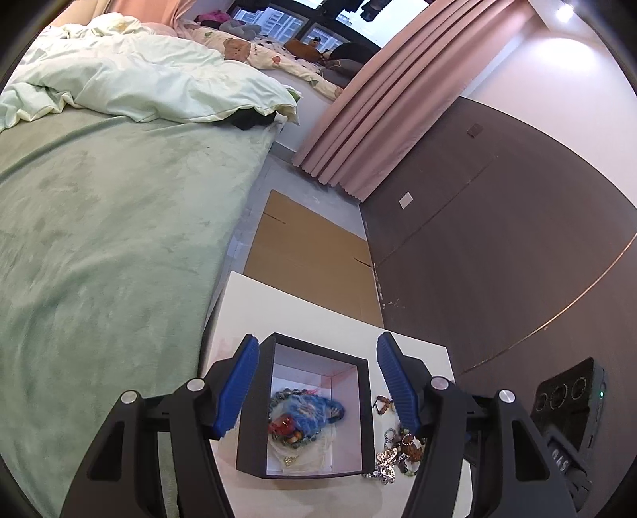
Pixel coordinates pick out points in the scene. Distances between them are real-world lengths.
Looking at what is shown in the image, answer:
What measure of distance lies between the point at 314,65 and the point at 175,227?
1.986 meters

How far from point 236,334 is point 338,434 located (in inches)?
5.75

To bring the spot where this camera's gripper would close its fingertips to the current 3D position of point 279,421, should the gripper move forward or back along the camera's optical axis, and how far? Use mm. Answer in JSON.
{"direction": "forward", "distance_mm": 56}

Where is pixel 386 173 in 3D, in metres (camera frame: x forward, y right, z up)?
(1.564, 0.471, 0.691)

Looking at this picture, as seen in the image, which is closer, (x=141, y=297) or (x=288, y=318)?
(x=141, y=297)

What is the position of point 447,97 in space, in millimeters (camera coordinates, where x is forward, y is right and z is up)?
(1121, 837, 1146)

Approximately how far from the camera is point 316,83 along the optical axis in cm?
120.6

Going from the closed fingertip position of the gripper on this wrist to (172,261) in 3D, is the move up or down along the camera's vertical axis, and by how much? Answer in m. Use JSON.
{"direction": "up", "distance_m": 0.047}

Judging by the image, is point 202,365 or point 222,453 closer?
point 222,453

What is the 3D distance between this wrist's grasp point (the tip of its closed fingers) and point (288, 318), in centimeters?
16.1

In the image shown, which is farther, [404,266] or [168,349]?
[404,266]

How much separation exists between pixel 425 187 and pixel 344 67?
95.6 cm

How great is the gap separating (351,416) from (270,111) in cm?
70.7

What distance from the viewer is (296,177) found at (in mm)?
1541

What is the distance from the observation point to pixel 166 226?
0.253 meters

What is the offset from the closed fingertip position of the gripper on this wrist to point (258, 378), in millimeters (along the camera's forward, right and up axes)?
(43, -46, -47)

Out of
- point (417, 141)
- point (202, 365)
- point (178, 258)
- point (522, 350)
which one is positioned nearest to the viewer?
point (202, 365)

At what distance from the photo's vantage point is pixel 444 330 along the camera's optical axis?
84.0 cm

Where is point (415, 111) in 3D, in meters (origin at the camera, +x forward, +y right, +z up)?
(1.222, 0.613, 1.029)

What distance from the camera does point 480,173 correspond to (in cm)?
90.6

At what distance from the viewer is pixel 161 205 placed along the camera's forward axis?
0.870ft

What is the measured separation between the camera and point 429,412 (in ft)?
0.215

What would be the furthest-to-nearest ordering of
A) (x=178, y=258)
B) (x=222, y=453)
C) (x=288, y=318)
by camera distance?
(x=288, y=318) → (x=178, y=258) → (x=222, y=453)

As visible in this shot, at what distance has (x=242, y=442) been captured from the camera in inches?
6.12

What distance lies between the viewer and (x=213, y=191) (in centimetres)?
34.6

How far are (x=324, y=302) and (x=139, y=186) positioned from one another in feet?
2.746

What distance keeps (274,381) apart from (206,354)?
0.072 metres
